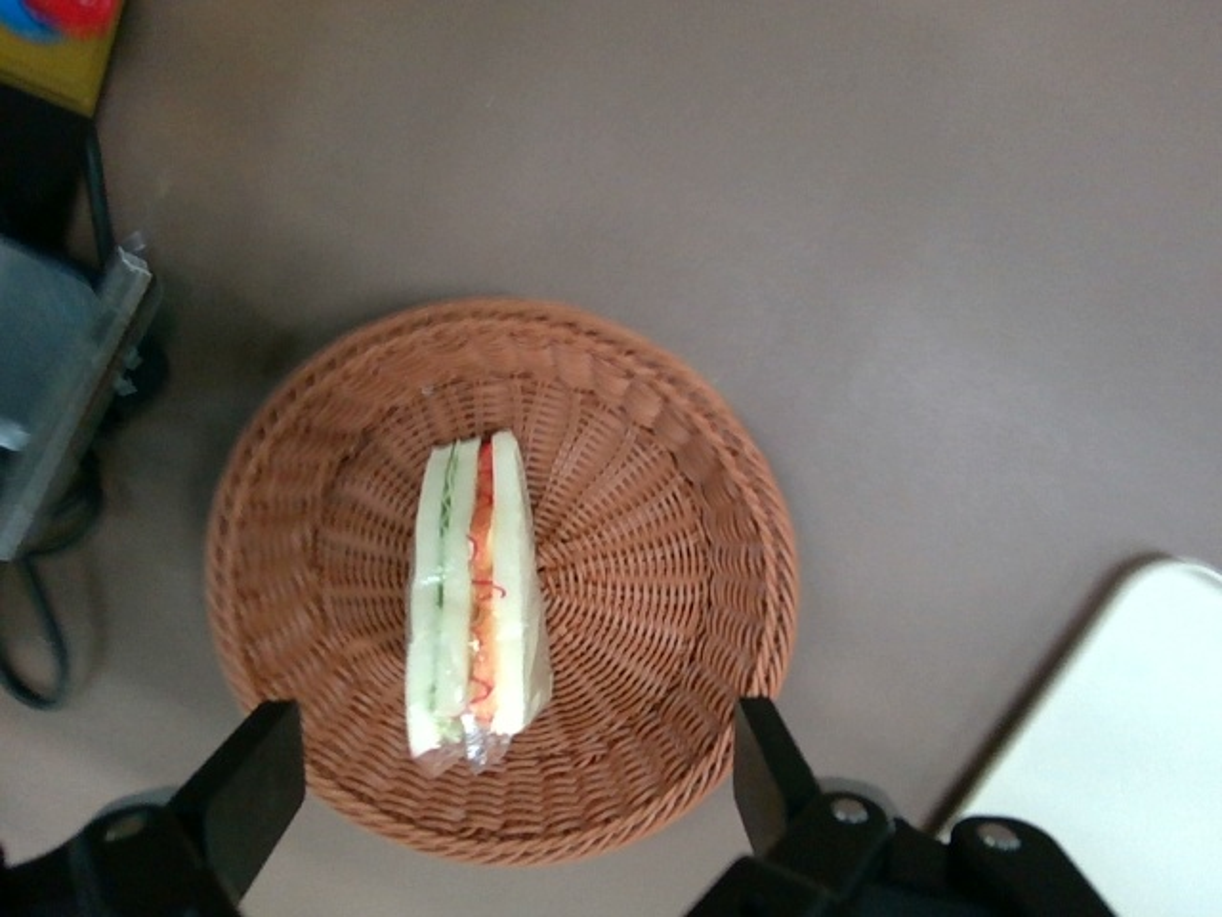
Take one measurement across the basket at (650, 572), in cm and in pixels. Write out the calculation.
Real size ≈ 28.9 cm
Opposite edges: (353, 818), (646, 341)
Size in pixels = √((646 - 353)² + (818 - 341)²) = 560 px
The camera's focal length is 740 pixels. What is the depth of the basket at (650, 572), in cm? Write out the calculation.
Depth = focal length × real size / size in pixels = 740 × 28.9 / 560 = 38.2 cm
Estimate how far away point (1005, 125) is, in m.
0.374
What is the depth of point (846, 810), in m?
0.105
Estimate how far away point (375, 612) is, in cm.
40.9
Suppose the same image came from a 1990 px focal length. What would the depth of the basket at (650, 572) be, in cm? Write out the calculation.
Depth = focal length × real size / size in pixels = 1990 × 28.9 / 560 = 102.7 cm
